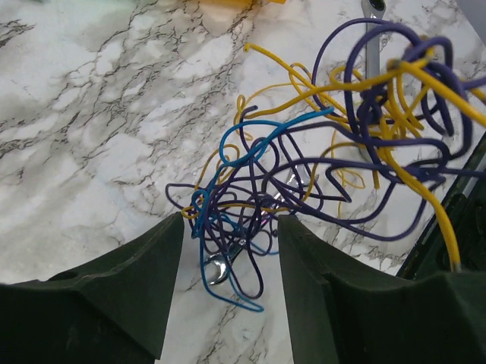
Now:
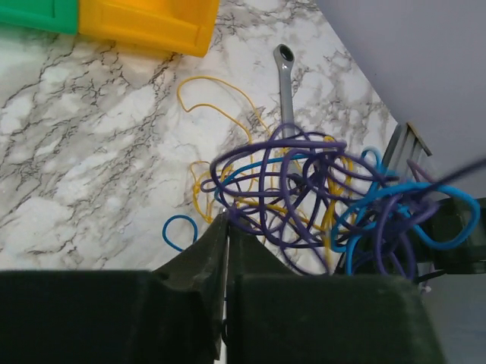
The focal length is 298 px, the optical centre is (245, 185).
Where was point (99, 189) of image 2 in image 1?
[176, 132]
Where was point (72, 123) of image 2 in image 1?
[155, 68]
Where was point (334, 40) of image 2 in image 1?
out of view
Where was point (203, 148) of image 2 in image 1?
[277, 99]
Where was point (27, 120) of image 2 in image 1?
[118, 63]
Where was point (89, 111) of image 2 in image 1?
[170, 57]
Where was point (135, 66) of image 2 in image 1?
[215, 15]
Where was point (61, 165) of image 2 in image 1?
[144, 106]
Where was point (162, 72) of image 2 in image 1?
[241, 21]
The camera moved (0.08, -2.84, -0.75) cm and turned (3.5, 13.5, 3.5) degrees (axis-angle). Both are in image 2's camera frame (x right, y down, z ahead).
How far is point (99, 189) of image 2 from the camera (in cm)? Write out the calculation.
In image 1: (176, 132)
Lens distortion: small
With the camera's turn undone = (176, 132) rotated by (-3.5, -13.5, -3.5) degrees = (94, 154)
Shift in y = 154 - 189 = -35 px
Pixels from centre = 154 - 185 = -31 px
Depth = (focal length * move down - pixels from centre * move ahead) / shift = (298 * (-2.84) - (-31) * (-0.75)) / (-35) = (-846.32 - 23.25) / (-35) = -869.57 / (-35) = 24.8 cm
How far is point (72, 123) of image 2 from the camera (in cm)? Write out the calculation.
In image 1: (155, 68)
Lens distortion: small
With the camera's turn undone = (155, 68) rotated by (-3.5, -13.5, -3.5) degrees = (67, 85)
Shift in y = 85 - 123 = -38 px
Pixels from centre = 85 - 185 = -100 px
Depth = (focal length * move down - pixels from centre * move ahead) / shift = (298 * (-2.84) - (-100) * (-0.75)) / (-38) = (-846.32 - 75) / (-38) = -921.32 / (-38) = 24.2 cm
